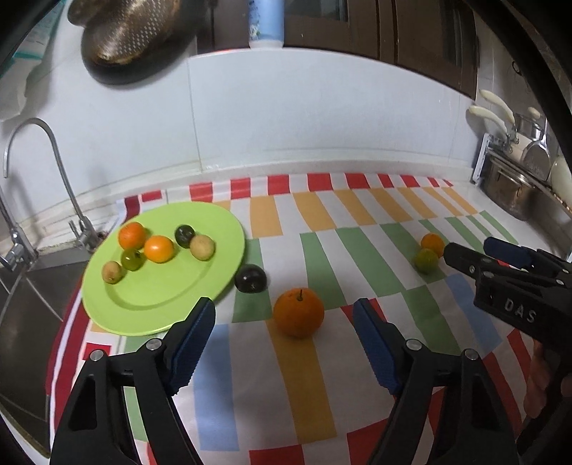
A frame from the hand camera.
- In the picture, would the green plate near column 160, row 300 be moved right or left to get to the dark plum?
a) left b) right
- b) right
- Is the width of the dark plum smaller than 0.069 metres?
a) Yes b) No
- a) Yes
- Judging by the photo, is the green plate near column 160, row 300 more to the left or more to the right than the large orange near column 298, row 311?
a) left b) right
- a) left
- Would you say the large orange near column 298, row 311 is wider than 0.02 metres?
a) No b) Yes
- b) Yes
